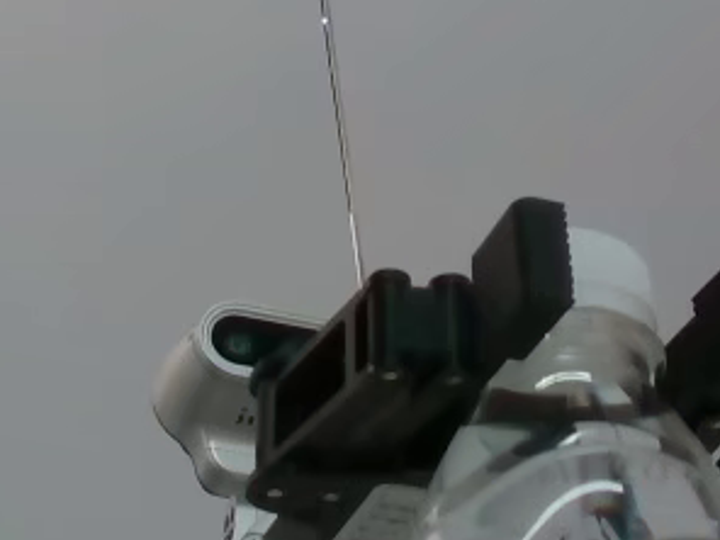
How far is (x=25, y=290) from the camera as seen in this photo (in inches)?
30.85

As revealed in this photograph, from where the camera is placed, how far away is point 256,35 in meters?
0.809

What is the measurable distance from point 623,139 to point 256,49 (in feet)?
0.693

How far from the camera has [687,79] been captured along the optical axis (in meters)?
0.843

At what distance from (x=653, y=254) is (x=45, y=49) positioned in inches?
13.91

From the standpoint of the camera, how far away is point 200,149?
31.54 inches

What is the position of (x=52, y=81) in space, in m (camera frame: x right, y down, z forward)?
(-0.166, -0.102, 0.791)

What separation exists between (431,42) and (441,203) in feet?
0.294

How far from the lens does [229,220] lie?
802mm

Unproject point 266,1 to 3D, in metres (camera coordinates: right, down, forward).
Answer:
(-0.052, -0.148, 0.811)

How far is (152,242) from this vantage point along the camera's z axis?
0.795 metres

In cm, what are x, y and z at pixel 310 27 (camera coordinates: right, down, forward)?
(-2.8, -13.4, 81.3)

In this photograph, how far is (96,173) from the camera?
2.598ft

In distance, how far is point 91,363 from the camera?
0.787m

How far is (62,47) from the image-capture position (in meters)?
0.792

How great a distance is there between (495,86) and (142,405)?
0.263 meters

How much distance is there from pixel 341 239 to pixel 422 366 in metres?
0.518
